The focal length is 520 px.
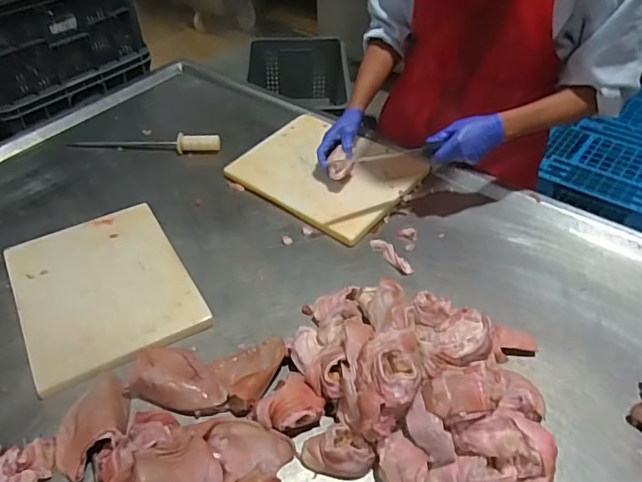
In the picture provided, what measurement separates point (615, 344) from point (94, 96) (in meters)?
1.39

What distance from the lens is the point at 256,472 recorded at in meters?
0.68

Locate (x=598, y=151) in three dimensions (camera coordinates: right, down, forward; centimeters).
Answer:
(122.1, -39.6, 244.8)

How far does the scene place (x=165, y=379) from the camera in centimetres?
78.0

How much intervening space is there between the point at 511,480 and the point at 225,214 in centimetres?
71.5

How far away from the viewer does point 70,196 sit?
112.8 centimetres

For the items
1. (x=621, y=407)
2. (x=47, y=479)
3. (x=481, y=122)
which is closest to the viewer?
(x=47, y=479)

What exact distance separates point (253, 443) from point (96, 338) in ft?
1.03

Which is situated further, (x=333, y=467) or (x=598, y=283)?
(x=598, y=283)

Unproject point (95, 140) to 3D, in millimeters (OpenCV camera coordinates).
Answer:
(-574, -254, 1281)

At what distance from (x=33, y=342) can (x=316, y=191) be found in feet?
2.09

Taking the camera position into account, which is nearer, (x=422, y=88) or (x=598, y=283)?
(x=598, y=283)

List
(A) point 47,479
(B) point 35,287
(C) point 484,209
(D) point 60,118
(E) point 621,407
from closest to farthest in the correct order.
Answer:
(A) point 47,479
(E) point 621,407
(B) point 35,287
(C) point 484,209
(D) point 60,118

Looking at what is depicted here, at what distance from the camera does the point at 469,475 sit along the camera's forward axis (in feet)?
2.32

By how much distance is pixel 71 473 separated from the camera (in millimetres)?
706

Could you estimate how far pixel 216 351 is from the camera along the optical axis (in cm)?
86.1

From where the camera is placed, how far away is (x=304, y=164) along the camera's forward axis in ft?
3.96

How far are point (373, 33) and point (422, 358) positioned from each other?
78.2 centimetres

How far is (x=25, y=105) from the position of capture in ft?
4.33

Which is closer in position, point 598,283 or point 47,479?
point 47,479

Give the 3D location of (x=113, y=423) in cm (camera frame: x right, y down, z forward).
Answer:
(-30.0, 26.2, 71.9)

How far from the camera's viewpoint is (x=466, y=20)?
1.03 metres

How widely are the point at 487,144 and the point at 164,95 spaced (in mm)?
881
